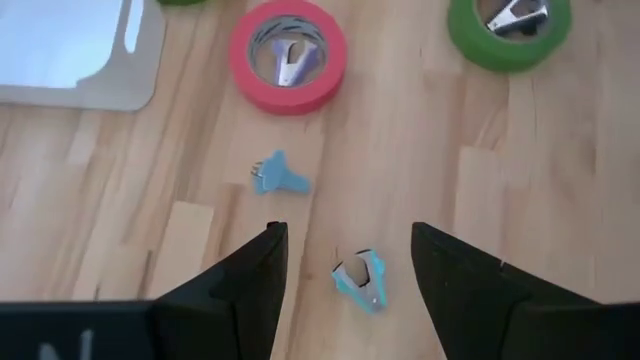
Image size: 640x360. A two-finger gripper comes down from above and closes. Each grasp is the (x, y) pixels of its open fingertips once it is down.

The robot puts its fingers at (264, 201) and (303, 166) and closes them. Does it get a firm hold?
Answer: Yes

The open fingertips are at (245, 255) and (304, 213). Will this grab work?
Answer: No

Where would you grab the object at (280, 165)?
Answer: [[251, 197], [309, 160]]

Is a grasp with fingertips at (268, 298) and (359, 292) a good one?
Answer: No

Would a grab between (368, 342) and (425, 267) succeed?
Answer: No

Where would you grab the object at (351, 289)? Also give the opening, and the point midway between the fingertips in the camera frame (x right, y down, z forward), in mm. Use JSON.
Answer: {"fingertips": [[324, 296], [396, 258]], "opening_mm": 76, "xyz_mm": [35, 88, 301]}

